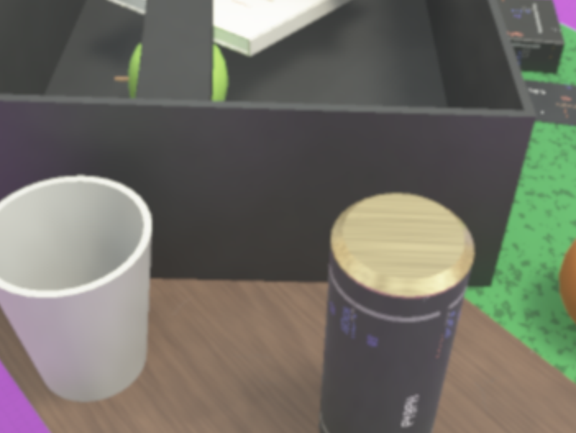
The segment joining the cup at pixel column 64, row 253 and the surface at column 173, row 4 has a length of 158 millimeters.
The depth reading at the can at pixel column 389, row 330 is 293 millimeters.
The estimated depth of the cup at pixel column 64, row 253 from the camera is 405 millimeters.
